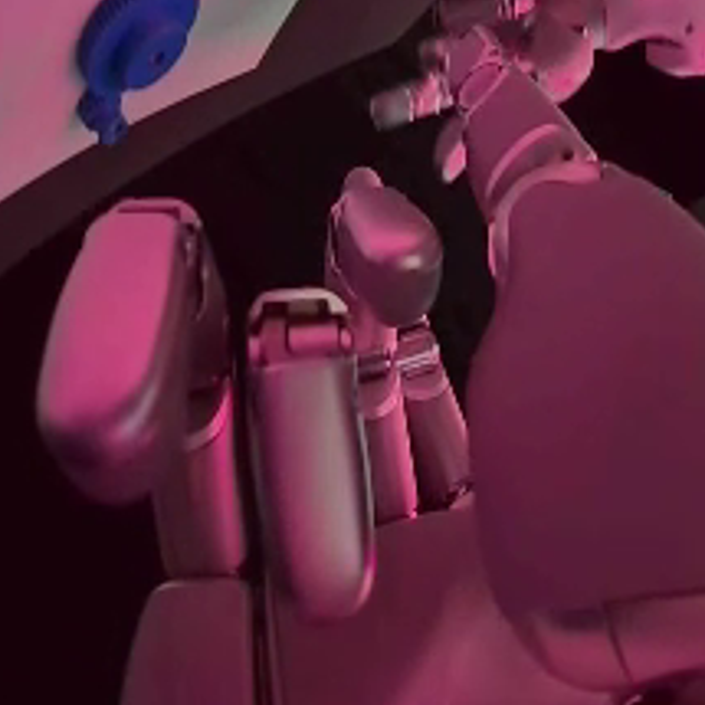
i need the depth for the spot at pixel (329, 47)
roughly 46.3 cm
For this image, determine the depth of the spot at pixel (355, 4).
roughly 39.9 cm
What's the distance to the spot at pixel (155, 96) from the camera position?
roughly 25.4 cm
Is the camera more than 90 cm away from the spot at pixel (339, 14)? Return a boolean.
false
How far does the spot at pixel (355, 4) sit from the spot at pixel (152, 152)?
roughly 23.2 cm
If I'm looking through this camera, how far away is the spot at pixel (129, 63)?
roughly 17.1 cm
